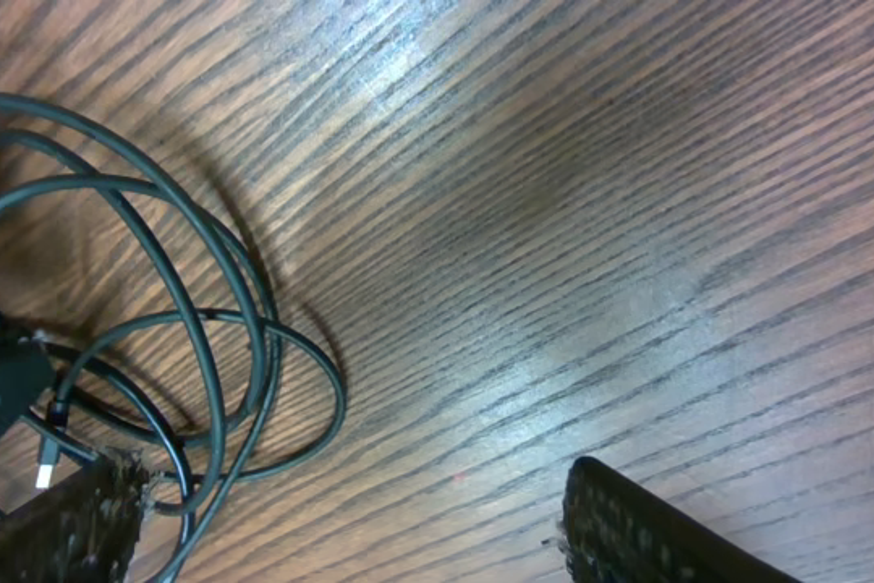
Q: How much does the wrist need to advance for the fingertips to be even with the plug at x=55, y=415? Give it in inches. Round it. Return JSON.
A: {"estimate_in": 3}
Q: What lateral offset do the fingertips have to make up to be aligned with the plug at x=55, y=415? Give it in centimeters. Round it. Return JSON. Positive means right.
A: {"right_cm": -11}
